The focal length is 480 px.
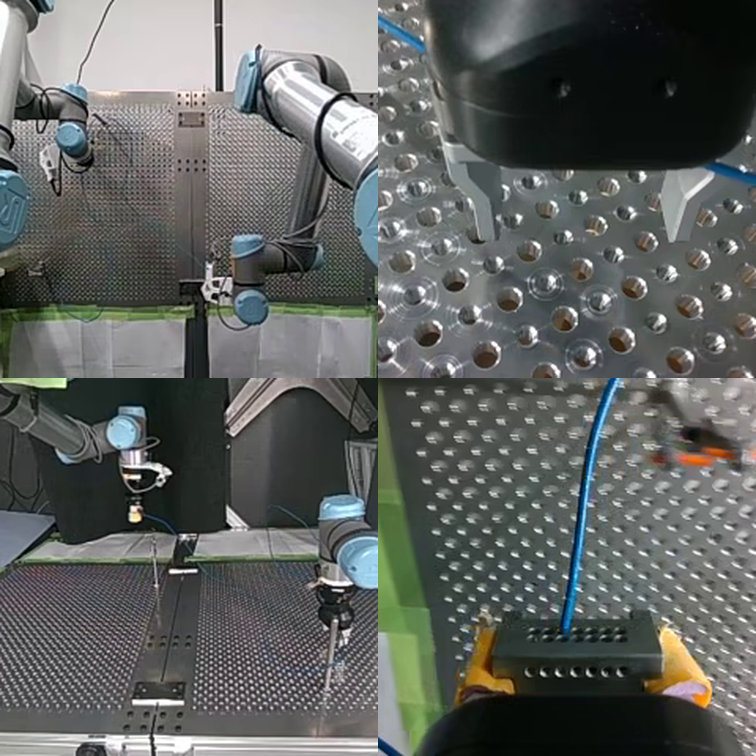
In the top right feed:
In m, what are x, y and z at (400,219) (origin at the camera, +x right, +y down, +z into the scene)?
(-0.062, 0.011, 0.176)

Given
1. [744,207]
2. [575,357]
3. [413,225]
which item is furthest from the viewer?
[744,207]

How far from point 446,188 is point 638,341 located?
92 mm

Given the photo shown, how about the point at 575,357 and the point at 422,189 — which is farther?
the point at 422,189

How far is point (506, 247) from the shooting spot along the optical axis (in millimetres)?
175

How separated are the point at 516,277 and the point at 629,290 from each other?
4.2 cm

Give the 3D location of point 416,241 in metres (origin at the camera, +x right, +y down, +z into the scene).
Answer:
(-0.055, 0.019, 0.172)

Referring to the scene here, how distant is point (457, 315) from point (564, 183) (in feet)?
0.224

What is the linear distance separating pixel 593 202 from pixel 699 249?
0.147ft

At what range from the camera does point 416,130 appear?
0.665 ft

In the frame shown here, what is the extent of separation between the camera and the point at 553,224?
18.3 centimetres

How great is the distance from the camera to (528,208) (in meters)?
0.186

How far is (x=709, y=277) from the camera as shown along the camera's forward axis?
0.178 metres

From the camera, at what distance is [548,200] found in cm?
19.0

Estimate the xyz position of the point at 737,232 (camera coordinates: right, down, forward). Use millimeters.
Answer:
(68, 17, 192)

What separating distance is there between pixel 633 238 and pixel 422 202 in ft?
0.270

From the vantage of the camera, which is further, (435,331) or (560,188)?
(560,188)

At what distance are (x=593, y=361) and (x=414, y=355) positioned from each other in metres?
0.057

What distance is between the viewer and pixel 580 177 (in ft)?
0.651

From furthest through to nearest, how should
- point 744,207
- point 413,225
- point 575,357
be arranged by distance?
point 744,207 → point 413,225 → point 575,357

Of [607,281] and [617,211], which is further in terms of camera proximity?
[617,211]

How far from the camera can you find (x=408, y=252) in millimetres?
169

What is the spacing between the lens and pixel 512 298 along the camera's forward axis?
6.53 inches
